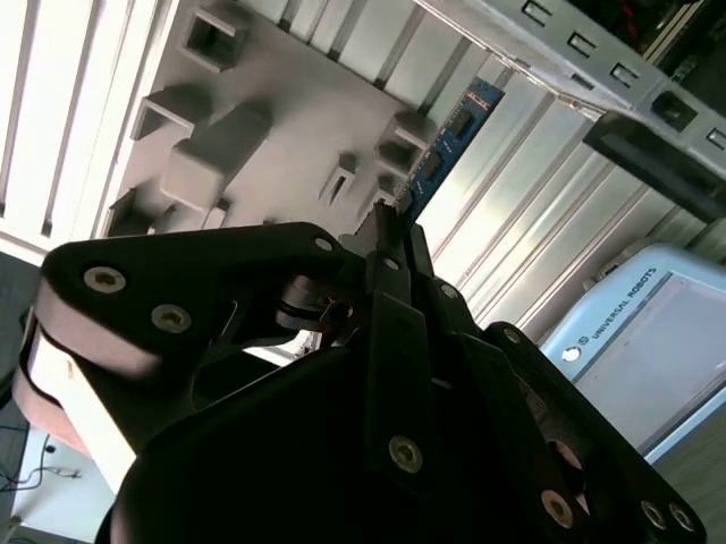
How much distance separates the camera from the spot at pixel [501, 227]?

about 39.6 cm

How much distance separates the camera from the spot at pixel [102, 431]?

about 6.9 cm

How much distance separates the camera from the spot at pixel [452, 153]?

about 14.9 cm

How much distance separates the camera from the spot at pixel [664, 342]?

about 42.7 cm

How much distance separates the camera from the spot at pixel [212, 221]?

about 37.9 cm

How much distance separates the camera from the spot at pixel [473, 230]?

about 39.8 cm

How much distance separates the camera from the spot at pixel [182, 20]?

about 31.0 cm

